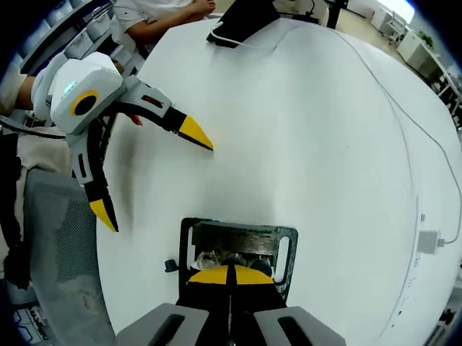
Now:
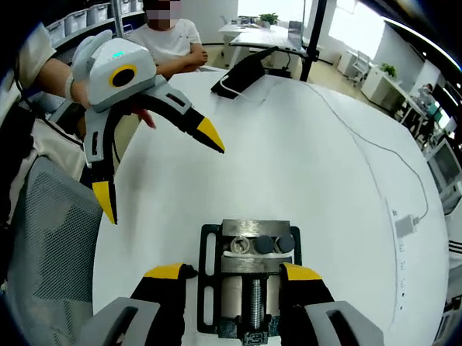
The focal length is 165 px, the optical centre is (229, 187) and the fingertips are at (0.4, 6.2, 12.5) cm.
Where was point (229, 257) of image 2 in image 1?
[198, 268]
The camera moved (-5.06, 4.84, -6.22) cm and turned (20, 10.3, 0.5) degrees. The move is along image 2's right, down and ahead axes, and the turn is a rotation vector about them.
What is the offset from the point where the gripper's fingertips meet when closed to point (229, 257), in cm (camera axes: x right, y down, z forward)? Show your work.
Match in image 1: (198, 268)
Lens distortion: small
Without the rotation = (198, 268) rotated by (-20, -10.3, -0.5) degrees = (152, 369)
Parallax in y = 369 − 257 = 112 px
Pixels from centre = 369 − 187 = 182 px
Depth = (focal length × move down − pixels from centre × move ahead) ÷ parallax = (165 × 4.84 − 182 × (-6.22)) ÷ 112 = (798.6 − (-1132.04)) ÷ 112 = 1930.64 ÷ 112 = 17.2 cm
Right of the camera ≈ 0.0 cm
Down from the camera ≈ 7.8 cm
Offset = (right, down, depth) − fingertips = (0.0, 7.8, 17.2) − (0.4, 6.2, 12.5) = (-0.4, 1.6, 4.7) cm
Would the fingertips close on that exact spot? no
